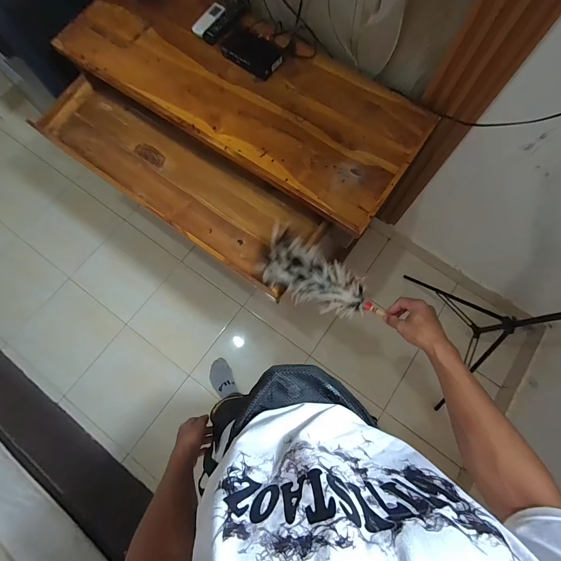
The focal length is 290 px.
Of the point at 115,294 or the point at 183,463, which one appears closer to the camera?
the point at 183,463

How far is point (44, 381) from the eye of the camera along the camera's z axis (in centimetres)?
141.2

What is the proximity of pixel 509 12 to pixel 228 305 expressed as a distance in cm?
143.8

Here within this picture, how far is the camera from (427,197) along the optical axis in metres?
1.28

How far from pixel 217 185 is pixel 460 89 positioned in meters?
0.74

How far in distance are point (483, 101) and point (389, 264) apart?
0.87 meters

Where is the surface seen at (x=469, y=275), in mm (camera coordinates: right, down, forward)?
(919, -26, 1431)

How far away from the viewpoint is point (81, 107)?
105.0 cm

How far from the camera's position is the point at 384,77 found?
3.001 ft

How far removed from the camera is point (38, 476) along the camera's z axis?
964mm

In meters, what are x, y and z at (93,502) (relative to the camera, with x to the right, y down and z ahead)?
(-0.642, 0.761, 1.007)

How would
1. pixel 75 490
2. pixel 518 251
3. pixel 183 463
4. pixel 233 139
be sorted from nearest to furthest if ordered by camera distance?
pixel 183 463, pixel 233 139, pixel 75 490, pixel 518 251

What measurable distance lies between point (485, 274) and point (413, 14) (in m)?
1.07

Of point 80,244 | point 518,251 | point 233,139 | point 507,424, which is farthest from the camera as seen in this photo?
point 80,244

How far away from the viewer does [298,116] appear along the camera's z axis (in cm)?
87.4

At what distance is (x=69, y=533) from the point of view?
34.96 inches

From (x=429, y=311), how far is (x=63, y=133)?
49.89 inches

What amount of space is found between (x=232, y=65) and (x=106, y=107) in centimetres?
48.9

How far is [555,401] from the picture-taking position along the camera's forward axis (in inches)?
48.28

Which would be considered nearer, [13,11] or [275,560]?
[275,560]

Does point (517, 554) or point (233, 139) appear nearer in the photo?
point (517, 554)

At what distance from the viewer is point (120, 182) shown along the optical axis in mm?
969

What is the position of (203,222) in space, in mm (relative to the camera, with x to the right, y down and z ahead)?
(-245, -184, 938)
